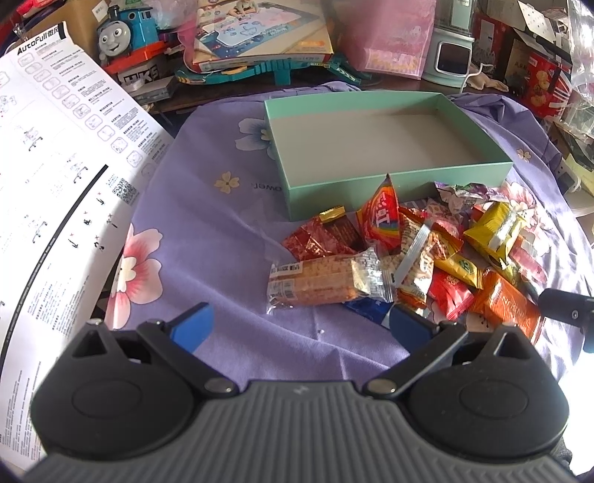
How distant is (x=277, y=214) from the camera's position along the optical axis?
35.6cm

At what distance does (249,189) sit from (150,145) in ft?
1.126

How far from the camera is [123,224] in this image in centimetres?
42.4

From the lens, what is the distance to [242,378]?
0.238 meters

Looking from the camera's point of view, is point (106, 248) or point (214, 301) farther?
point (106, 248)

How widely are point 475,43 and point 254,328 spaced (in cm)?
125.8

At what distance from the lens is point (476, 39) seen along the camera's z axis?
720mm

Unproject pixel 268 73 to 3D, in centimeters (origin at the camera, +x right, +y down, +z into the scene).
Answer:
(-8.2, -43.1, 62.5)

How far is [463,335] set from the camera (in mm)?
78

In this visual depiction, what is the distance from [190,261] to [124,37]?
0.581 m

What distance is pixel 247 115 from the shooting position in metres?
0.510

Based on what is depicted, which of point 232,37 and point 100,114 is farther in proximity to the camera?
point 232,37

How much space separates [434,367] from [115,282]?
36.9 cm

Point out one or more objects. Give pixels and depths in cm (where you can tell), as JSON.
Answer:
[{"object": "red rainbow pack", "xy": [382, 215], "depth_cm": 27.4}, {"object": "empty mint-green box", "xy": [475, 174], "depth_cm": 34.9}, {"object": "white instruction sheet", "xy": [55, 167]}, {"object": "clear-wrapped cracker bar", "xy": [319, 280]}, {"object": "orange pack", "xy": [509, 304], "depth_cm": 24.7}, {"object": "yellow pack", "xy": [493, 229], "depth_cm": 28.1}]

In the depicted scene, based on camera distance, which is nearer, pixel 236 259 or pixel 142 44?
pixel 236 259

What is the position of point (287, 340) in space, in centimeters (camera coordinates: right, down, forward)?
(-1.2, 10.0, 26.0)

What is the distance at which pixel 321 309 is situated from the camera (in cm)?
27.9

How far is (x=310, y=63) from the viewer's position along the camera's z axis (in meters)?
0.554
